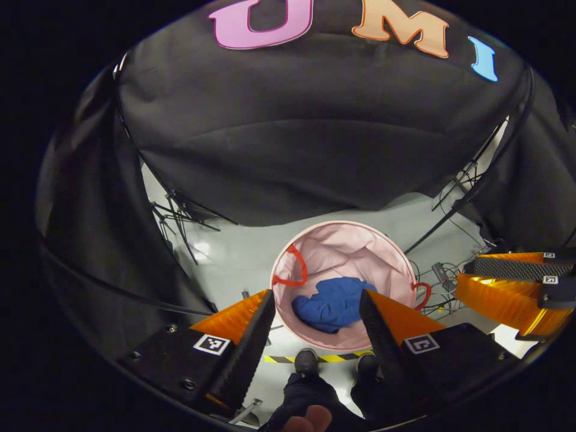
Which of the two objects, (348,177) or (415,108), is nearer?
(415,108)

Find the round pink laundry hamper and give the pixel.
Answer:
(347, 249)

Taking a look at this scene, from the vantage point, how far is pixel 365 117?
44.7 cm

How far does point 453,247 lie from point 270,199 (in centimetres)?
119.3

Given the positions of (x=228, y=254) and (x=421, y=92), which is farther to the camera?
(x=228, y=254)

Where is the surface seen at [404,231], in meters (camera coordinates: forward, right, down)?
(0.921, 0.645, 0.100)

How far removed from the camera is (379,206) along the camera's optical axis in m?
0.863

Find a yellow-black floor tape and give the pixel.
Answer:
(335,358)

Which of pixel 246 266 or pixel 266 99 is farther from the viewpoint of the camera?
pixel 246 266

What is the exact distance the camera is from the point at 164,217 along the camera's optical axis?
0.781 m

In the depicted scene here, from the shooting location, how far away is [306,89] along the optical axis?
0.382 m

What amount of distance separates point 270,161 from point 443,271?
3.814 feet

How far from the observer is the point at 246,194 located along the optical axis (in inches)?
29.11

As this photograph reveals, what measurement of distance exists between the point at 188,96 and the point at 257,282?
916 millimetres

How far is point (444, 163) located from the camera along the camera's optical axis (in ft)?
1.901

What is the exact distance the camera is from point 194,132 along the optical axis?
1.524ft

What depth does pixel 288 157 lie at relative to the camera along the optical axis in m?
0.575

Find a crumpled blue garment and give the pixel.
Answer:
[332,303]

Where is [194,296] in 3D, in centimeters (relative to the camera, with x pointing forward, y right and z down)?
(79.2, -47.7, 43.5)

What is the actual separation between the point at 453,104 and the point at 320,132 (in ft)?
1.566
